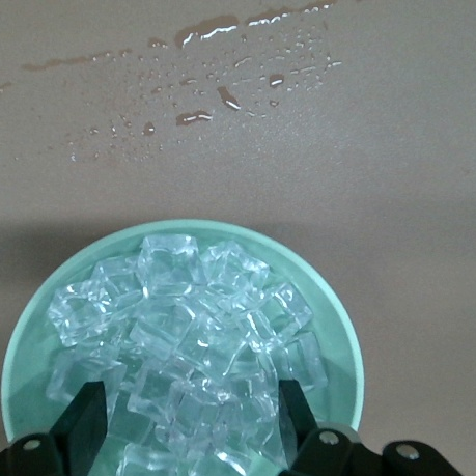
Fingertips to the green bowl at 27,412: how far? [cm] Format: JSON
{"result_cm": 6.4}
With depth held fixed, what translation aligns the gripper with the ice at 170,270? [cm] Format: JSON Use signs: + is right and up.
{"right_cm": -0.8, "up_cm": 5.2}
